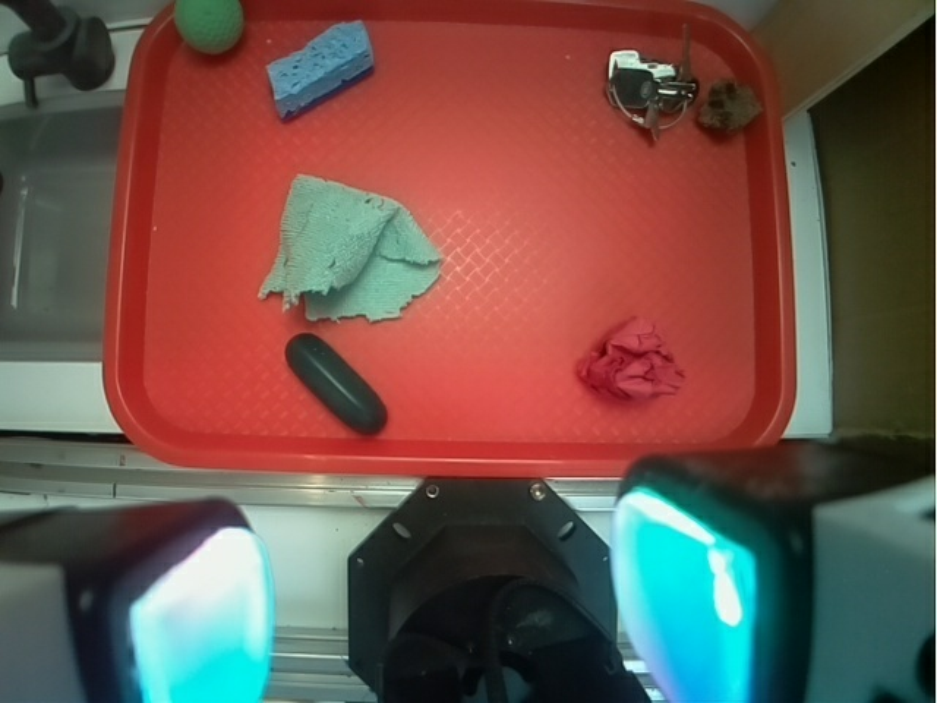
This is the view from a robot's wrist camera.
Query: What's the span of the sponge seen at (319, 66) along its longest direction? Report lengths in mm. A rough figure will do.
Result: around 65 mm
Query: Any idea how wide the sponge seen at (319, 66) is? Report lengths in mm. A rough figure will do.
Result: around 30 mm
